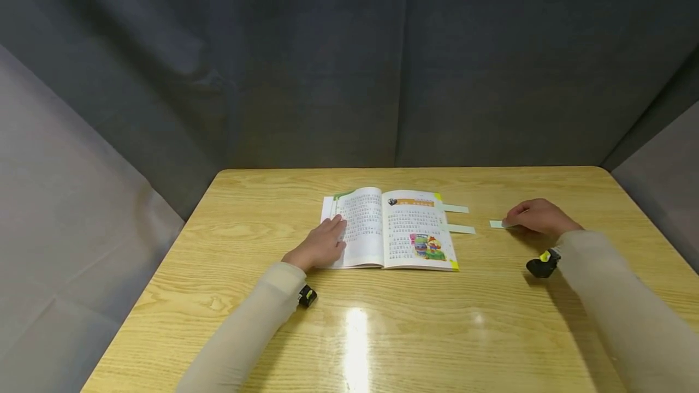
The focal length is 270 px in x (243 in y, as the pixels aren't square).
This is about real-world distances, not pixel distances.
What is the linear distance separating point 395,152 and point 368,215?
0.678ft

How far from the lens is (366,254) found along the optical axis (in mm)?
520

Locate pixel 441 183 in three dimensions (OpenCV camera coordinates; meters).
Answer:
(0.243, -0.031, 0.644)

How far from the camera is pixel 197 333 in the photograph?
475 millimetres

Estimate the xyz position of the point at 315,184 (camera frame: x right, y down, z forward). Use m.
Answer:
(-0.064, -0.032, 0.706)

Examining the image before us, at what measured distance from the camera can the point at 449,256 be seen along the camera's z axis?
1.626 feet

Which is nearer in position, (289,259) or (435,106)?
(289,259)

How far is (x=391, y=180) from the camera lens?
2.193ft

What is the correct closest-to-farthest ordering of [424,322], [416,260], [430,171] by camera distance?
[424,322]
[416,260]
[430,171]

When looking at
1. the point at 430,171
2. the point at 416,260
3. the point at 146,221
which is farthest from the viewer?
the point at 430,171

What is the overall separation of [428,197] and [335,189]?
223 mm

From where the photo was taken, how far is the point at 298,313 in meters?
0.48

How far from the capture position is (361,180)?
689 mm

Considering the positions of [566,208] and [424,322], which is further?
[566,208]

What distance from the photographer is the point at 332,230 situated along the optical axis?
1.763ft

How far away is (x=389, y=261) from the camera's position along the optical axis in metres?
0.50

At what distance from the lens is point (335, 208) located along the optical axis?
63.2cm

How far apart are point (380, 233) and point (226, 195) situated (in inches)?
17.23

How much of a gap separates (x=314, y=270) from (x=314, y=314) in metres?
0.09

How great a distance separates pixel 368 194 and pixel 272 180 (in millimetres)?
287

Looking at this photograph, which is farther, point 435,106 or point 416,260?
point 435,106

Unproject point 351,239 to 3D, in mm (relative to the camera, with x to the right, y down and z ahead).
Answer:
(22, 100, 546)

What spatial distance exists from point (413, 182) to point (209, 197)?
53.8cm
